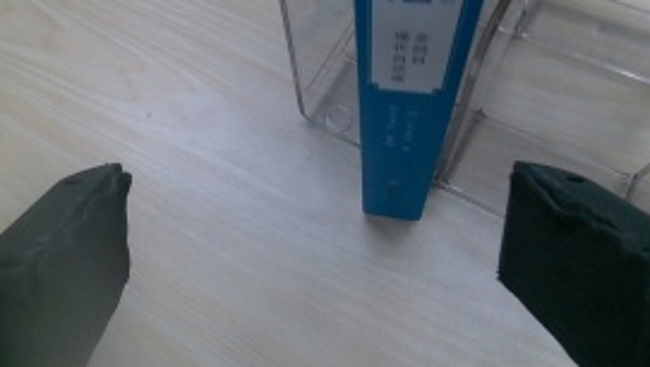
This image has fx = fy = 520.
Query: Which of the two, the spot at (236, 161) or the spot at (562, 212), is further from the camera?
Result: the spot at (236, 161)
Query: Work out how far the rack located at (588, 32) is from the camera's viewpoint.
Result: 11.6 inches
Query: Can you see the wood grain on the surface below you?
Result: Yes, faint wood grain is visible on the pale surface.
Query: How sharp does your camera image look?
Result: Slightly blurry and grainy
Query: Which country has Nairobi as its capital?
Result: Kenya
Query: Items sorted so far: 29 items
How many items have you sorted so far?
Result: I have sorted 29 items so far.
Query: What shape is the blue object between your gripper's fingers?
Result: A long, narrow rectangle
